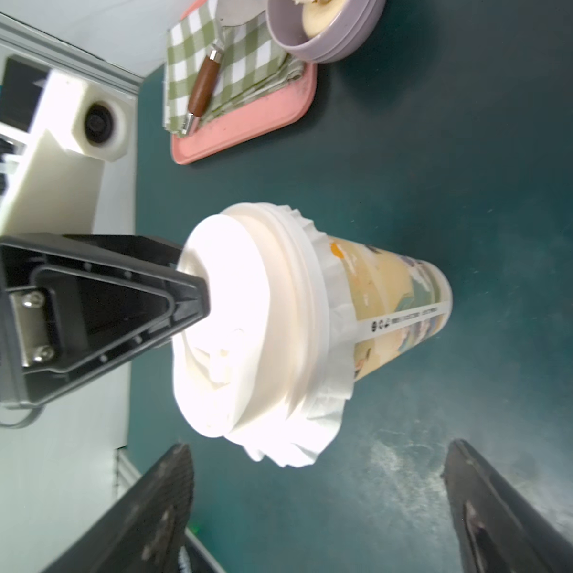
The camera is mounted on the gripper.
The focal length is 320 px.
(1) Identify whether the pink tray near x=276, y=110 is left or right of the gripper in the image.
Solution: left
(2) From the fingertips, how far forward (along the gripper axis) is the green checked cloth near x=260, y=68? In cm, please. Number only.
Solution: 39.8
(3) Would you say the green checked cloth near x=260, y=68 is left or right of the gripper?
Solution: left
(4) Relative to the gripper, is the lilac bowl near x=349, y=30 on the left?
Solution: nope
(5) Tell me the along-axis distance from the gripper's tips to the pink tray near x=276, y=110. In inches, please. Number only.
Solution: 14.1
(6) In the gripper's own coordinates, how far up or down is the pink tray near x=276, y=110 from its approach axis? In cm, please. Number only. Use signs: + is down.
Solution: -8.8
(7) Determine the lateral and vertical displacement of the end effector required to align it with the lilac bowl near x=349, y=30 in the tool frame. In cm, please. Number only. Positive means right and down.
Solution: (3.3, -14.5)
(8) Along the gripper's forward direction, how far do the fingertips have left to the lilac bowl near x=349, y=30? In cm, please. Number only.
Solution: 27.0
